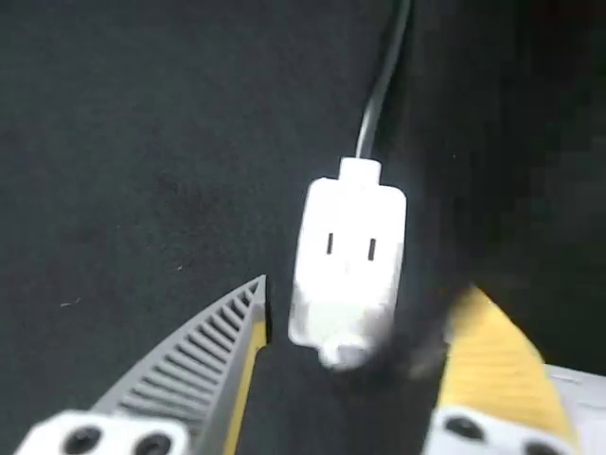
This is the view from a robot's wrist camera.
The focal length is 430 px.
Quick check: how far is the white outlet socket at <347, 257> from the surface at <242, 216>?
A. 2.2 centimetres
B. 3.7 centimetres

B.

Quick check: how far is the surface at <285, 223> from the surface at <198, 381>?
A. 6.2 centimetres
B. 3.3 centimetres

A.

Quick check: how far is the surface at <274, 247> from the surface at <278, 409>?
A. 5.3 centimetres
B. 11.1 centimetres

A.

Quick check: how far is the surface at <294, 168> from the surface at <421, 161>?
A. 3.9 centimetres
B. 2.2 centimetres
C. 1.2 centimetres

A.

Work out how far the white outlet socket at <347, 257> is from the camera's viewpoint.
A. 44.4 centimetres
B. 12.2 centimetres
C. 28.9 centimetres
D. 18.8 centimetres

B.

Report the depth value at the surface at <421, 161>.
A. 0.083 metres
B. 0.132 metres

B.

